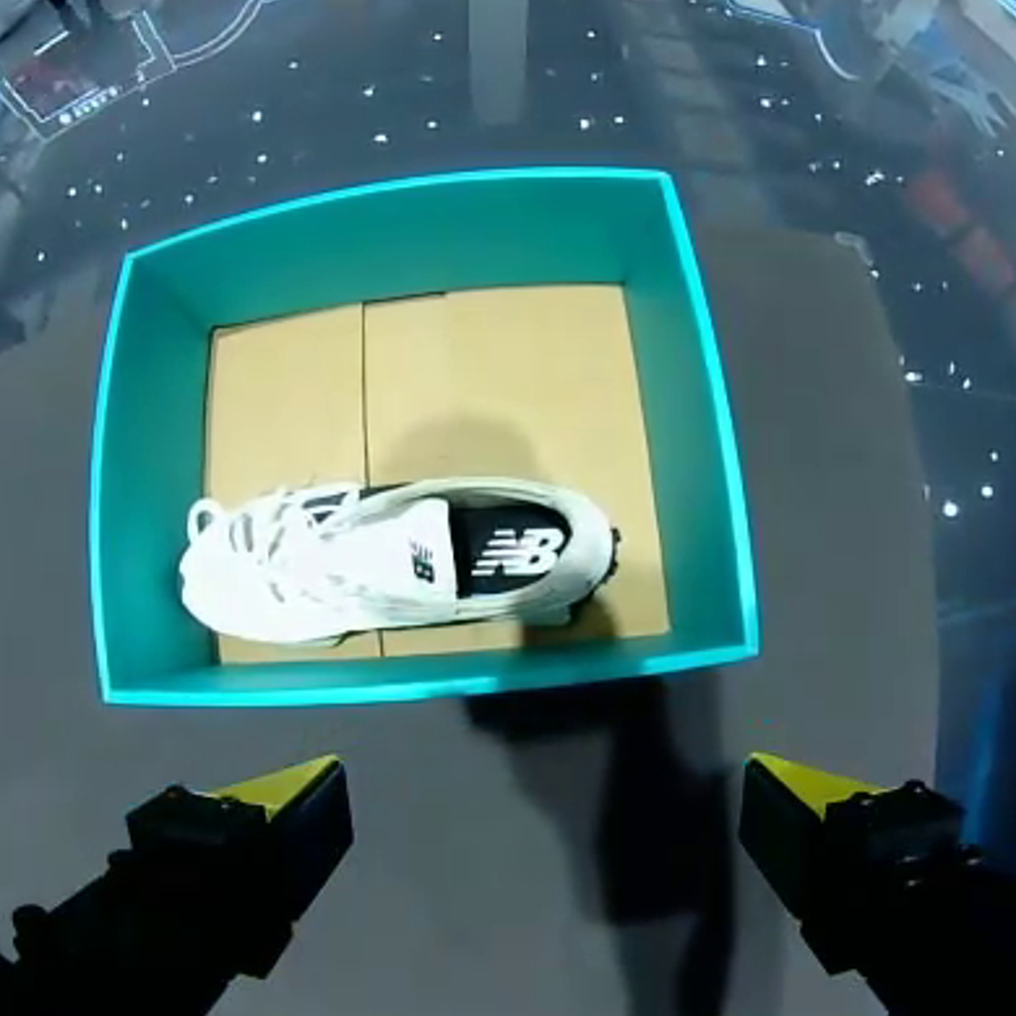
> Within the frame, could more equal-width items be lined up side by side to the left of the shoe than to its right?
no
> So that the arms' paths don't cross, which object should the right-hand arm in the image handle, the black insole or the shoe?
the black insole
